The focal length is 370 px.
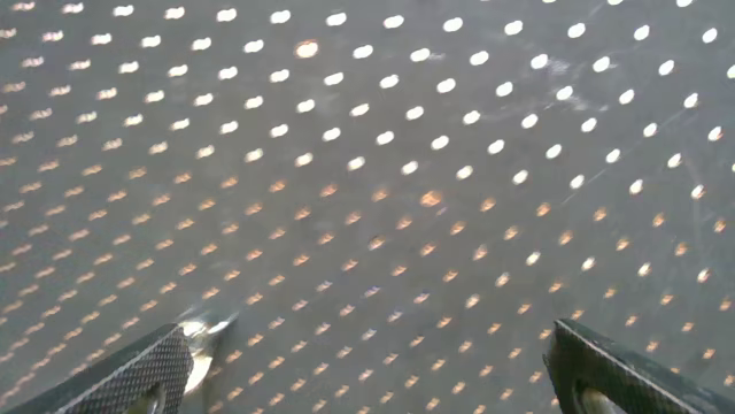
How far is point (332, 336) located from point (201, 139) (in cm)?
12.7

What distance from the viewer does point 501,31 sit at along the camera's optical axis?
18.1 centimetres

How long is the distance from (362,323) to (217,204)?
0.102 meters

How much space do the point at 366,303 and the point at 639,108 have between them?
0.170m

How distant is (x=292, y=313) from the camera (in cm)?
20.5

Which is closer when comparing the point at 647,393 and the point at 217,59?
the point at 647,393

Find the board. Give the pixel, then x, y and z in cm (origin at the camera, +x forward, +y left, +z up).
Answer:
(379, 173), at (19.2, -1.0, 1.8)

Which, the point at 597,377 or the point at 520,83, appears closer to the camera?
the point at 597,377

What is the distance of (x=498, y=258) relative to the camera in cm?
19.6

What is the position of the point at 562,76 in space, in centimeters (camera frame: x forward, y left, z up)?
(18.3, -10.0, 6.5)

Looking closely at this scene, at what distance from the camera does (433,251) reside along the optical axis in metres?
0.197

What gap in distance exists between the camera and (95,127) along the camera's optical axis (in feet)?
0.638

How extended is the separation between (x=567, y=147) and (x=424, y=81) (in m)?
0.080

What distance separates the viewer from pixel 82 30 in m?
0.188

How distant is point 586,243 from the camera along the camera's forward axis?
0.634 ft

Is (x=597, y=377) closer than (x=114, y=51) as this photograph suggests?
Yes

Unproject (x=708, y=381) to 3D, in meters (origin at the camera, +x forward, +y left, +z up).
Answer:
(0.201, -0.188, -0.094)

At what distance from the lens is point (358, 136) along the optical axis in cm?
19.0
